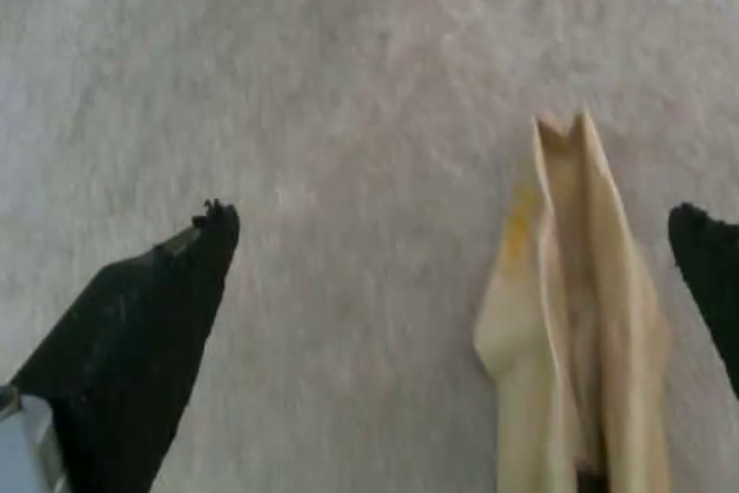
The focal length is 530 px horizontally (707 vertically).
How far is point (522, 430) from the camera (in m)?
0.191
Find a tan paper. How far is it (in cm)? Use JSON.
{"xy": [570, 337], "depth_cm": 18.6}
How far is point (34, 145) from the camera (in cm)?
27.7
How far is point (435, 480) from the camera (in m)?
0.221
